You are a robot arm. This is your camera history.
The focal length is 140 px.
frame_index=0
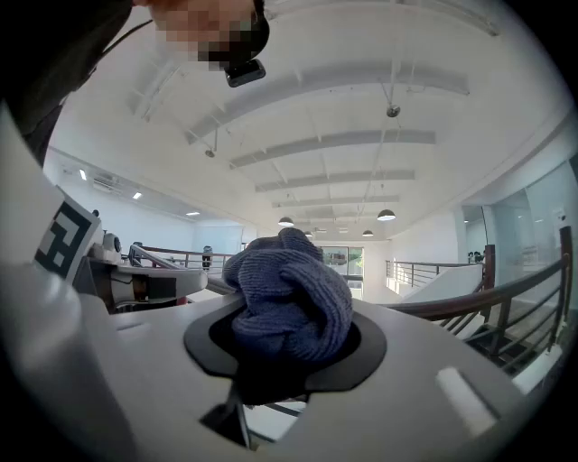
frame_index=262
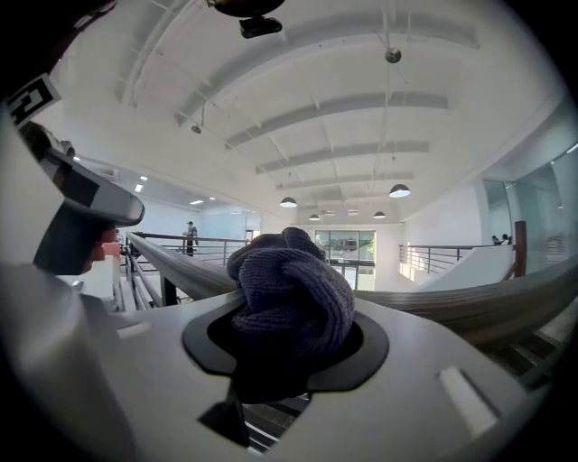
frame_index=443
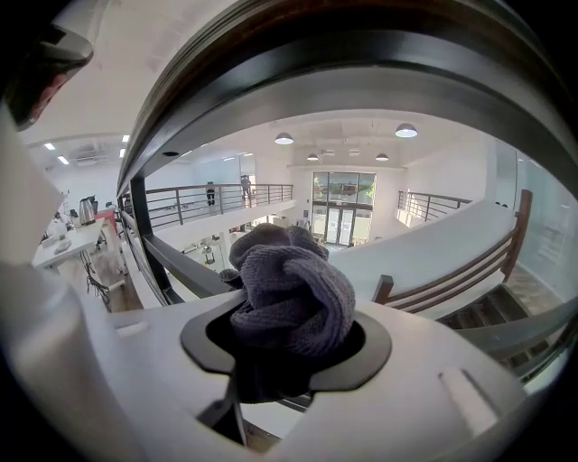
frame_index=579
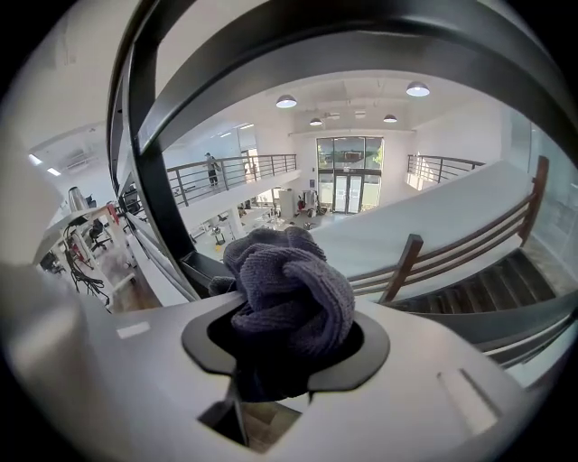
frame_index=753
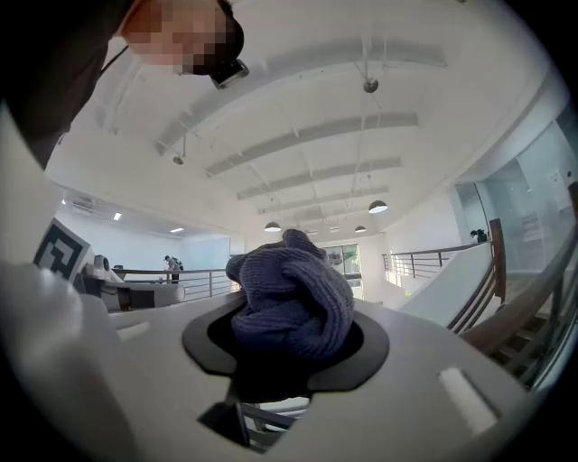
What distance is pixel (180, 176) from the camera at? 2.15 metres
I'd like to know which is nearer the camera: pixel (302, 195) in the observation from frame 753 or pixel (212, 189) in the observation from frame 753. Pixel (212, 189) in the observation from frame 753
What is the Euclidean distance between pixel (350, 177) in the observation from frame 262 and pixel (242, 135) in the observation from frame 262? 2.92 metres
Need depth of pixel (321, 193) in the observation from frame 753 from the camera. 3.70 metres
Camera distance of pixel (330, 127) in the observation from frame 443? 3.43 metres
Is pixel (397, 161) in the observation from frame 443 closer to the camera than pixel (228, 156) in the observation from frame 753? No
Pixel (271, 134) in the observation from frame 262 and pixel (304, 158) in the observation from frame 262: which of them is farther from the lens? Pixel (304, 158) in the observation from frame 262
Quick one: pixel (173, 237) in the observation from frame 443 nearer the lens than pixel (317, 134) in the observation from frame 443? Yes
